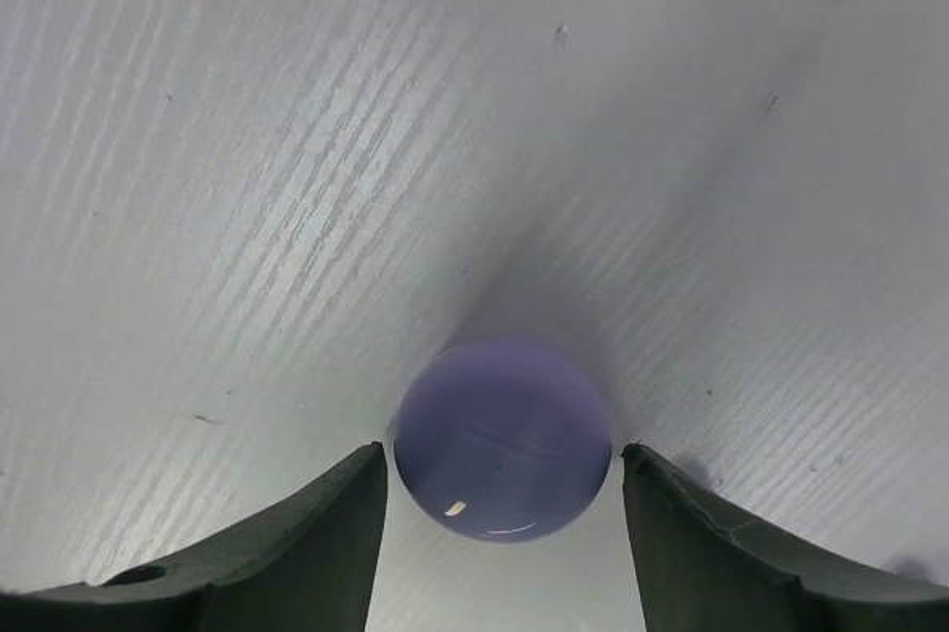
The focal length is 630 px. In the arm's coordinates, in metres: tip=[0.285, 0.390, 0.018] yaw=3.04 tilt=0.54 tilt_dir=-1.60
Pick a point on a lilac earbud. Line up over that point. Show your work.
Lilac earbud: at (503, 440)
Where the gripper would land: (504, 456)
Gap right in the image ≈ 0.001 m
Gap up in the image ≈ 0.011 m
Image right, in the arm's axes = (cos(yaw), sin(yaw)) = (cos(3.04), sin(3.04)) = (-0.995, 0.101)
Image up, in the arm's axes = (-sin(yaw), cos(yaw)) = (-0.101, -0.995)
Move = gap right × image right + gap up × image up = 0.001 × (-0.995, 0.101) + 0.011 × (-0.101, -0.995) = (-0.002, -0.011) m
Target = tip + move = (0.285, 0.390) + (-0.002, -0.011) = (0.283, 0.379) m
Distance to move = √((-0.002)² + (-0.011)²) = 0.011 m
Lined up before the move (within 0.02 m)? 0.011 < 0.02, so yes
